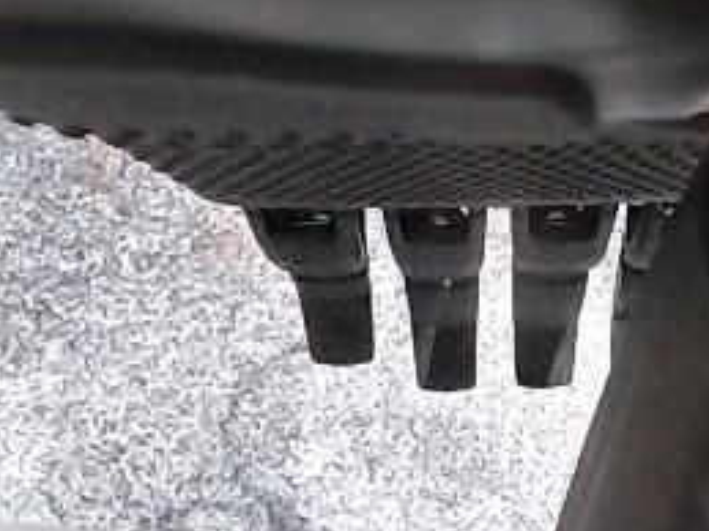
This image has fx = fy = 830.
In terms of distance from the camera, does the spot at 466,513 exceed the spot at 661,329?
yes
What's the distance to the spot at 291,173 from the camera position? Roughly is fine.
10 centimeters.
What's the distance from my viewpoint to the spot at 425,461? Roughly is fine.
It's about 47 centimeters away.
